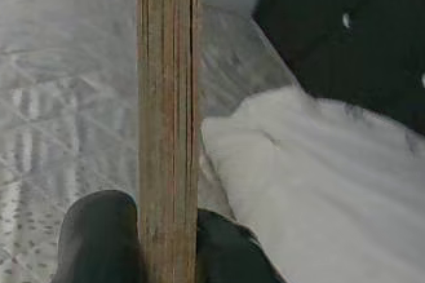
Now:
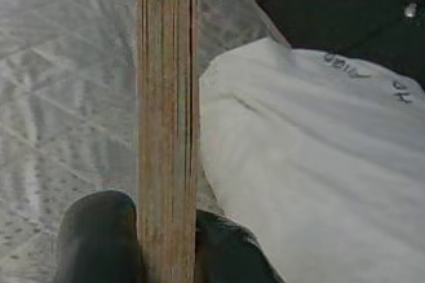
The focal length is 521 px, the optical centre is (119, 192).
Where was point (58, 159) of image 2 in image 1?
[97, 170]
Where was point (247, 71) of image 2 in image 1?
[274, 112]
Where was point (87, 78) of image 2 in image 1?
[127, 106]
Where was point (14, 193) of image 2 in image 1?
[57, 192]
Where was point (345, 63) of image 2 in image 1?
[363, 115]
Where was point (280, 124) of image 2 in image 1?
[302, 156]
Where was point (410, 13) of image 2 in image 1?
out of view
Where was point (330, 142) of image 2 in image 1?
[345, 175]
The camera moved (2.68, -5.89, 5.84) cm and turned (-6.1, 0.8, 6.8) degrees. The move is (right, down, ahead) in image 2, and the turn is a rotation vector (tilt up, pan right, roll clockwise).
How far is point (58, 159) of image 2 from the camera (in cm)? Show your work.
Match in image 1: (97, 170)
Lens distortion: small
Without the rotation = (97, 170) rotated by (6.1, -0.8, -6.8) degrees = (84, 117)
Disparity in y = 117 - 159 = -42 px
Pixels from centre = 117 - 192 = -75 px
Depth = (focal length × move down - pixels from centre × move ahead) / disparity = (521 × (-5.89) - (-75) × 5.84) / (-42) = (-3068.69 - (-438)) / (-42) = -2630.69 / (-42) = 62.6 cm
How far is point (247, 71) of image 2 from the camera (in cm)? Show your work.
Match in image 1: (274, 112)
Lens distortion: small
Without the rotation = (274, 112) rotated by (6.1, -0.8, -6.8) degrees = (256, 37)
Disparity in y = 37 - 71 = -34 px
Pixels from centre = 37 - 192 = -155 px
Depth = (focal length × move down - pixels from centre × move ahead) / disparity = (521 × (-5.89) - (-155) × 5.84) / (-34) = (-3068.69 - (-905.2)) / (-34) = -2163.49 / (-34) = 63.6 cm
